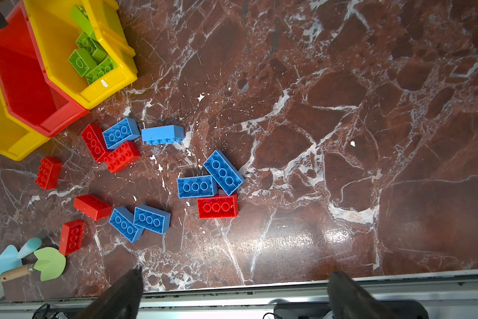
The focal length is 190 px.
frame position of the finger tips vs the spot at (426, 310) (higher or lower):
higher
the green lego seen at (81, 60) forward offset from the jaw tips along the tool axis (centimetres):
32
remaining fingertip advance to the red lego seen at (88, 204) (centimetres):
25
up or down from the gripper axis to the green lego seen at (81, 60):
up
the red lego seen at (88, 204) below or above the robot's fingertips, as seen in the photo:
above
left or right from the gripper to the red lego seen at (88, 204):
left
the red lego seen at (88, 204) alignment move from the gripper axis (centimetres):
left by 28, down by 14
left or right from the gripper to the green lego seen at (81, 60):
left
